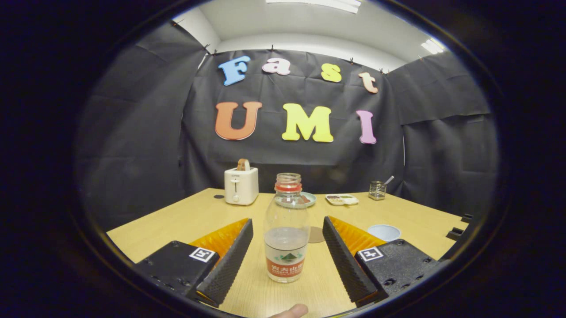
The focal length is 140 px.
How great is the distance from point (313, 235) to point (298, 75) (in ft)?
3.85

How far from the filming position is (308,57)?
0.94 metres

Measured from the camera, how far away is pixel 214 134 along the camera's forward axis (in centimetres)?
88.0

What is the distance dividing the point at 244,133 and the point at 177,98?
0.66 metres

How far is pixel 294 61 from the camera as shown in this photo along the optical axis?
0.92 meters

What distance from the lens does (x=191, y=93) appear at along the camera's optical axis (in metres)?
0.83

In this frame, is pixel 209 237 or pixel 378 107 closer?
pixel 209 237

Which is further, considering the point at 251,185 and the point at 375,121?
the point at 375,121

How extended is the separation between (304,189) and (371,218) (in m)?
0.53

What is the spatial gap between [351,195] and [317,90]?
87.8cm

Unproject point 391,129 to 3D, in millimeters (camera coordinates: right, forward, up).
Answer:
(894, 947, 308)

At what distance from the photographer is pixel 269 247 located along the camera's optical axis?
14.4 cm

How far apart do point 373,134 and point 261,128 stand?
840mm

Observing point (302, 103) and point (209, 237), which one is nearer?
point (209, 237)

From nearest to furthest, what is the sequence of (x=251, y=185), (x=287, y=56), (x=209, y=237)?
1. (x=209, y=237)
2. (x=251, y=185)
3. (x=287, y=56)

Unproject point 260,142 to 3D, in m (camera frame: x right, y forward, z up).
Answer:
(-0.174, 0.906, 0.134)

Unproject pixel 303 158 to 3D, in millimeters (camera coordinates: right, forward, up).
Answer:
(106, 919, 20)

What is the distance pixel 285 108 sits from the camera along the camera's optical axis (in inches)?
36.23

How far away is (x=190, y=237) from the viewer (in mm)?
253

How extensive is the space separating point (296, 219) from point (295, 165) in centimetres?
76.7

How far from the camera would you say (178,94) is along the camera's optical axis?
27.94 inches

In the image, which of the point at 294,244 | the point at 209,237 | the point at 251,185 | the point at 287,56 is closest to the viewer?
the point at 209,237

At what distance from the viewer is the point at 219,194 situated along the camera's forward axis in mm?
752
